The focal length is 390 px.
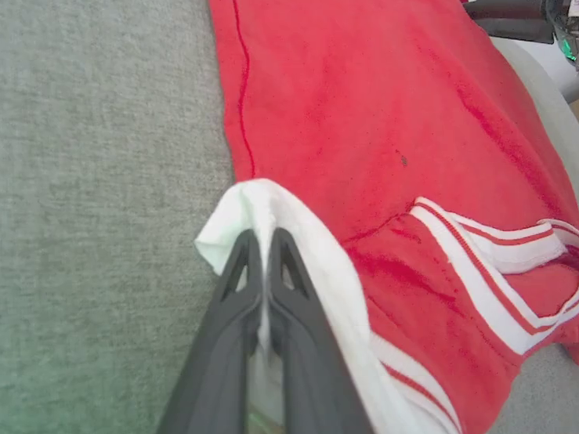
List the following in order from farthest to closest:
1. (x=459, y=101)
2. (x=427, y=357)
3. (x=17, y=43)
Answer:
(x=459, y=101) → (x=427, y=357) → (x=17, y=43)

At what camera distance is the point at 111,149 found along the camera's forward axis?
0.10 m

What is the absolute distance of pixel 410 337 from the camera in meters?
0.14

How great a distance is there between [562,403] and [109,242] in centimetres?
26.9

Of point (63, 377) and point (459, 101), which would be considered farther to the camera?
point (459, 101)

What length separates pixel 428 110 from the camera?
209mm

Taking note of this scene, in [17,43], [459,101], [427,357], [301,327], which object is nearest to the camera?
[301,327]

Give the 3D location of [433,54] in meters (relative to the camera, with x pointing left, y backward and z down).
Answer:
(-0.092, -0.241, -0.104)

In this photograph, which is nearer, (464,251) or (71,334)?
(71,334)

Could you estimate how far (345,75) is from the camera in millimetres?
170

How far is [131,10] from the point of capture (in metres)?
0.12

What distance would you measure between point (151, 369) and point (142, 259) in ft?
0.09

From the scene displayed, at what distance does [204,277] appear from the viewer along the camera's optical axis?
0.11 metres

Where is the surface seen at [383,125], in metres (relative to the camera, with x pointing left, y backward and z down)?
(-0.043, -0.174, -0.042)

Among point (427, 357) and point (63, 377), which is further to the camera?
point (427, 357)

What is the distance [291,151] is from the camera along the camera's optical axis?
0.445ft

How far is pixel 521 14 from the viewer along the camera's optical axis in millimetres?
312

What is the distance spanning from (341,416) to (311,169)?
92mm

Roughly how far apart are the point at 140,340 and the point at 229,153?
61 millimetres

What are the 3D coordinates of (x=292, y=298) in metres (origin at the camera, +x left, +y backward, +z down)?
(-0.001, -0.078, 0.016)

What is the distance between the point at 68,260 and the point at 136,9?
0.09m

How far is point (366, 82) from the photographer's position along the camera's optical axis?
0.583 feet
